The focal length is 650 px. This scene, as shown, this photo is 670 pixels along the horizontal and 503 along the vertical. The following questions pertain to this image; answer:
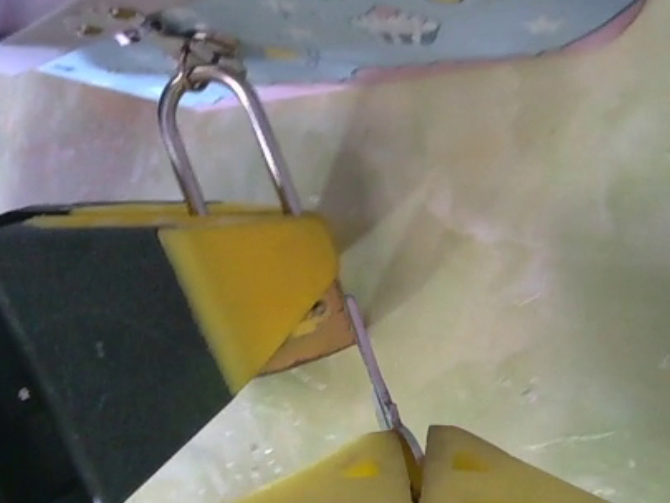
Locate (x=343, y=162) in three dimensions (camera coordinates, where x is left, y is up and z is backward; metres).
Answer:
(-0.003, 0.024, -0.173)

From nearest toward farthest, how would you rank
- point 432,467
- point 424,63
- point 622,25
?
point 432,467
point 622,25
point 424,63

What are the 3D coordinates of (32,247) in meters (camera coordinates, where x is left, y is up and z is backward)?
(0.055, 0.001, -0.123)

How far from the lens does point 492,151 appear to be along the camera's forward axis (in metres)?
0.14

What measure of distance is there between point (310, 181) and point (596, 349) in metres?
0.10

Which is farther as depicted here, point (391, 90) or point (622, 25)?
point (391, 90)

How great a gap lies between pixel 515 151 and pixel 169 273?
0.07 meters

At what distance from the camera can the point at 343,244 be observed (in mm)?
171

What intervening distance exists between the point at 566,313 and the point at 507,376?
0.062 feet

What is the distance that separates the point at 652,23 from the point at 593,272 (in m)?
0.05

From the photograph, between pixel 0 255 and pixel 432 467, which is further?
pixel 0 255

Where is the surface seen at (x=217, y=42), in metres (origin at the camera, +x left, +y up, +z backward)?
(0.025, 0.045, -0.140)

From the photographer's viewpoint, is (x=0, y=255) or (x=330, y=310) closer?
(x=0, y=255)

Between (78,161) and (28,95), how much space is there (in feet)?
0.34

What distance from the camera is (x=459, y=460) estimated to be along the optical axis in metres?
0.08

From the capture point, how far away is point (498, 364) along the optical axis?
5.16 inches

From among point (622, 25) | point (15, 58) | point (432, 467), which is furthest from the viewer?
point (15, 58)

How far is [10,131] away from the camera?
1.356 ft

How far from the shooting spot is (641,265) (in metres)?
0.11

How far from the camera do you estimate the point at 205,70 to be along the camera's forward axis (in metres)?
0.14

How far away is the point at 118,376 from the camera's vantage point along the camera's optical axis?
0.13m

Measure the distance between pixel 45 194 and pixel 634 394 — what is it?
323 mm

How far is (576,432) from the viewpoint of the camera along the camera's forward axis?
0.12m
